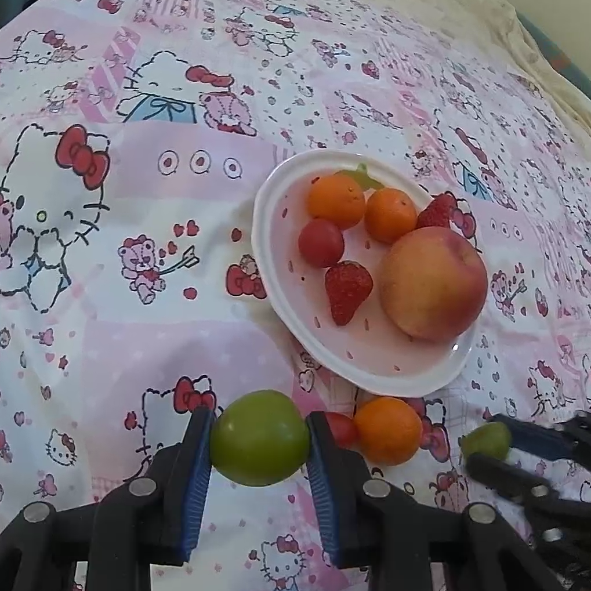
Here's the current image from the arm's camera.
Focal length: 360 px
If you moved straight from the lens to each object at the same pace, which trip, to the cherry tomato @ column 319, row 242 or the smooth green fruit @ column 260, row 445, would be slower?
The cherry tomato
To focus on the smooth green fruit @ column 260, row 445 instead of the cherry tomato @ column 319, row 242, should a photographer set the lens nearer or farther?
Nearer
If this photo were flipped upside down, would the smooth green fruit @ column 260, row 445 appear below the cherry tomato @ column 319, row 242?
No
